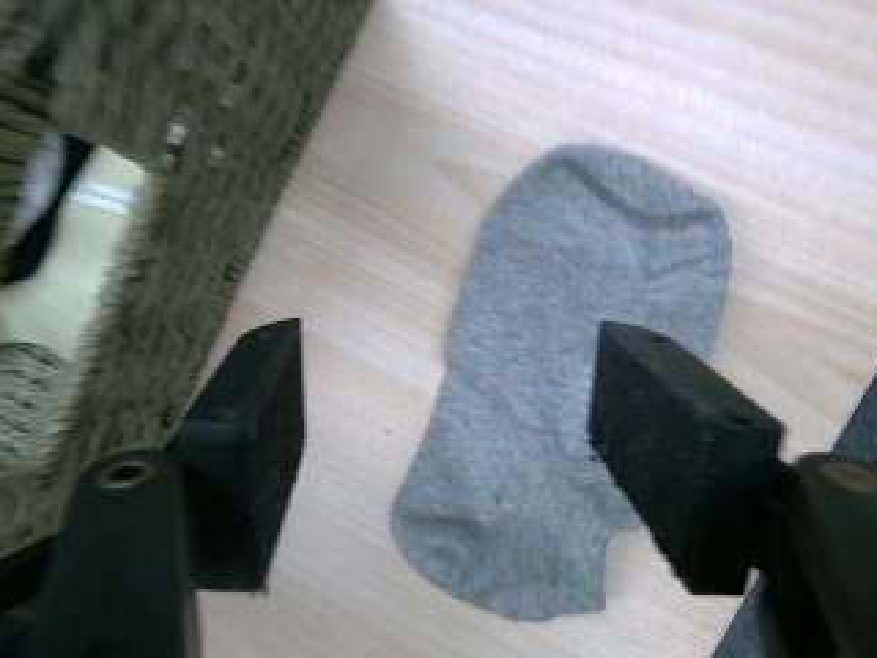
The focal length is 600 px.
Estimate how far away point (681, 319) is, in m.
0.180
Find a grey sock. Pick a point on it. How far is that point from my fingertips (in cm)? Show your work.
Where the fingertips would meet: at (443, 363), depth ~ 11.2 cm
Grey sock: at (601, 248), depth ~ 18.4 cm
Ahead = object depth - fingertip depth = 18.4 - 11.2 = 7.2 cm
Right of the fingertips ~ 5.4 cm
Down from the fingertips ~ -3.1 cm
Total distance = sqrt(ahead**2 + right**2 + down**2) = sqrt(7.2**2 + 5.4**2 + (-3.1)**2) = 9.5 cm
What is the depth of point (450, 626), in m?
0.199
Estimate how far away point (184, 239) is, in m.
0.159
